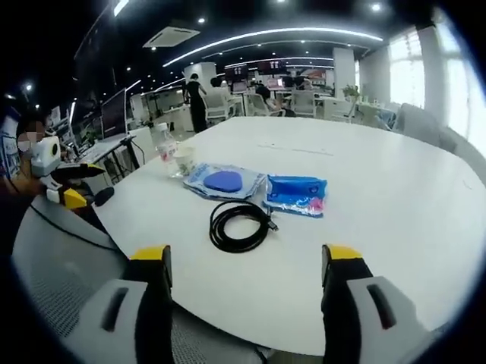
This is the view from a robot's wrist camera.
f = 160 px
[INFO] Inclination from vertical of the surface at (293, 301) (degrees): 90
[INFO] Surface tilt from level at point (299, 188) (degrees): 67
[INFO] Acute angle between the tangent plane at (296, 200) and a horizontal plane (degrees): 14
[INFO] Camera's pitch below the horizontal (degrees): 33
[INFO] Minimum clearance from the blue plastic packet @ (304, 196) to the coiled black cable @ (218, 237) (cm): 2.0
